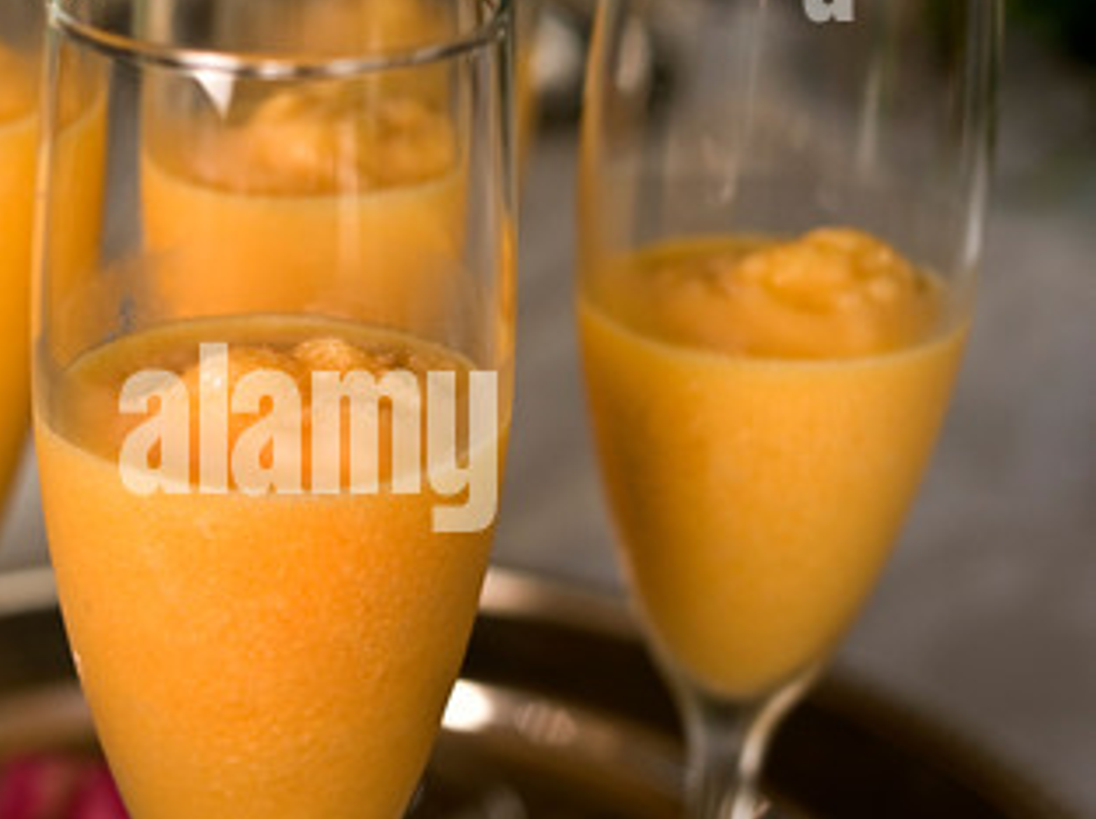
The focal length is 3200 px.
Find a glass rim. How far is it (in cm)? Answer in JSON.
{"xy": [271, 61], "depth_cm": 35.5}
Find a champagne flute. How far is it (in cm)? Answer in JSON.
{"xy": [274, 400], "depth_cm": 36.4}
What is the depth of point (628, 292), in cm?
42.6
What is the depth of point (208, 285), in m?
0.376
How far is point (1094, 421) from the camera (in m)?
0.622
